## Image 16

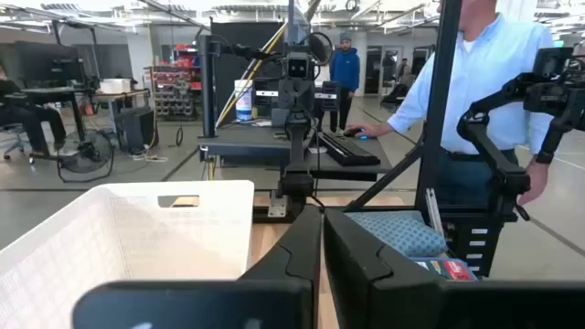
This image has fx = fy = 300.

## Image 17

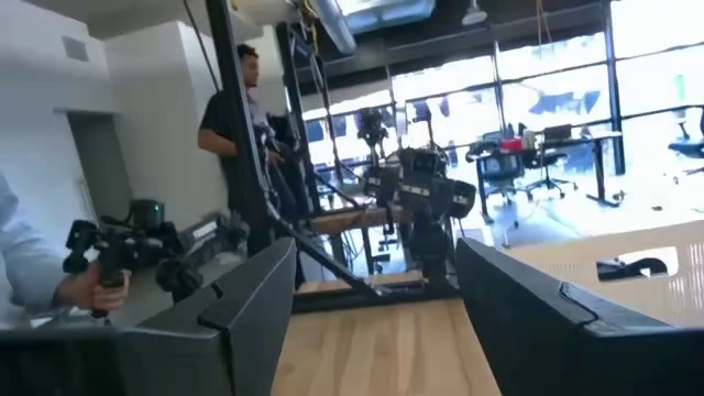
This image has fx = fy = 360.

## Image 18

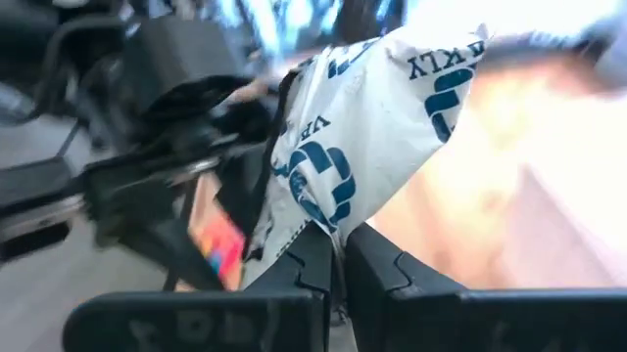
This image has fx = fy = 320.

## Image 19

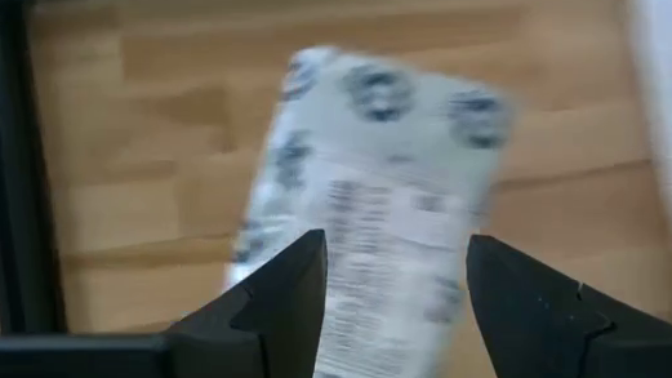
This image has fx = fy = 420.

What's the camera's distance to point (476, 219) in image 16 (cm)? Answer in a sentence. The range from the camera to point (476, 219) in image 16 is 63.8 cm.
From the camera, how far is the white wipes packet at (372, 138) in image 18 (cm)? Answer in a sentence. The photo places the white wipes packet at (372, 138) in image 18 at a depth of 8.5 cm.
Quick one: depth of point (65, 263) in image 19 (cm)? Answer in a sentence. From where the picture was taken, point (65, 263) in image 19 is about 22.2 cm away.
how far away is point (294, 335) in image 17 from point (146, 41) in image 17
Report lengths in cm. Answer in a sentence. In the real scene, point (146, 41) in image 17 and point (294, 335) in image 17 are separated by 426.8 cm, point to point.
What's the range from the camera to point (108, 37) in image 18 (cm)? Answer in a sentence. The range from the camera to point (108, 37) in image 18 is 16.8 cm.
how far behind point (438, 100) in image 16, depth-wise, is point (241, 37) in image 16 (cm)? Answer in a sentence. The depth of point (241, 37) in image 16 exceeds that of point (438, 100) in image 16 by 103.8 cm.
